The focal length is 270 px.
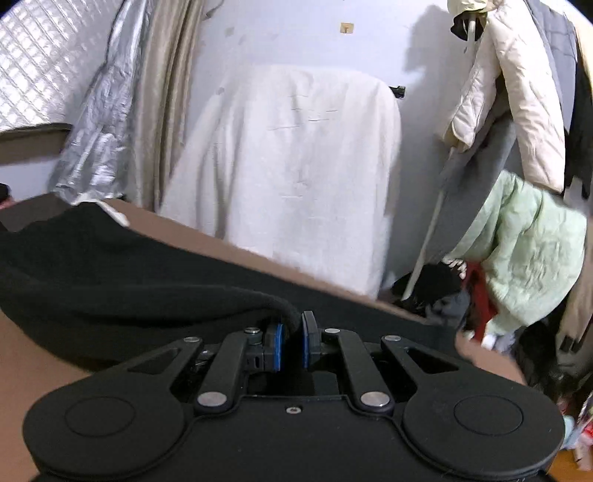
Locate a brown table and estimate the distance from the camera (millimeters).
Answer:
(228, 248), 651 millimeters

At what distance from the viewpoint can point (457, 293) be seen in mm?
787

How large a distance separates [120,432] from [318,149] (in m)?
0.837

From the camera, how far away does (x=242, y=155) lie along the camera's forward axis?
31.42 inches

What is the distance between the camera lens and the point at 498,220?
68.6 centimetres

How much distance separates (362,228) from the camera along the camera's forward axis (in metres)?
0.818

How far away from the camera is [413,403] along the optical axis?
0.051 meters

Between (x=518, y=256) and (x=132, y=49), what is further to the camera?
(x=132, y=49)

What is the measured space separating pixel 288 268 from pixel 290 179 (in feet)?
1.044

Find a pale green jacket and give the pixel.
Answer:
(526, 241)

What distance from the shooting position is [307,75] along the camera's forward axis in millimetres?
753

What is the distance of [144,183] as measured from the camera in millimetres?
1344

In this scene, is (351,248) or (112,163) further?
(112,163)

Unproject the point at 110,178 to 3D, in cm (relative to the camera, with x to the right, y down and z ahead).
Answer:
(-96.0, -40.7, 118.9)

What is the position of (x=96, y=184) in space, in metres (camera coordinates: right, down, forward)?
(-1.011, -0.364, 1.128)

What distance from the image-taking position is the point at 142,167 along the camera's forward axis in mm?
1298

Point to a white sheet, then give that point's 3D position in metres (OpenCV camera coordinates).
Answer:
(297, 159), at (0.022, -0.288, 0.798)

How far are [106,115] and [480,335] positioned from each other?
1.916 m

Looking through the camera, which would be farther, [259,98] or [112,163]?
[112,163]

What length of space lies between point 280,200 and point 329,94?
38.2 cm

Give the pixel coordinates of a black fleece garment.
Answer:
(111,267)
